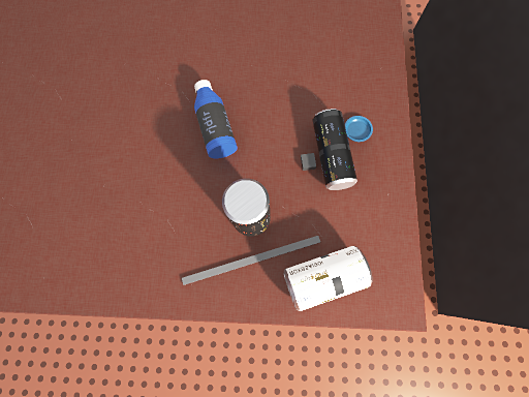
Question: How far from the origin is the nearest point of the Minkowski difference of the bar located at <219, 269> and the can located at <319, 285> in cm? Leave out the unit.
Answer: 3

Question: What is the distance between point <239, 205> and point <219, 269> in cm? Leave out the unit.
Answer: 15

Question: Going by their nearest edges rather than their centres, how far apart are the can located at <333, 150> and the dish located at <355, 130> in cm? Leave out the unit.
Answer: 1

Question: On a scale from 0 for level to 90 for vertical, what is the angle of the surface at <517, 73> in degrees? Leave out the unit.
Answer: 90

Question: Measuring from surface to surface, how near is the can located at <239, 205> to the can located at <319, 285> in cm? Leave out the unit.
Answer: 7

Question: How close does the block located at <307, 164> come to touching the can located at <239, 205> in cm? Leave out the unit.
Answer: 9

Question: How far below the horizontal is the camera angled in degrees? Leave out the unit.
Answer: 75

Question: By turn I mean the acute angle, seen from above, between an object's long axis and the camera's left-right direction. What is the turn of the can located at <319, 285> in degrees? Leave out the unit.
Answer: 18

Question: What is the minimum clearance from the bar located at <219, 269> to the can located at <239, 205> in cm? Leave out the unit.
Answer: 3

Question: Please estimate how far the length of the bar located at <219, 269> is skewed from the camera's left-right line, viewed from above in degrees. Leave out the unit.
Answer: 17

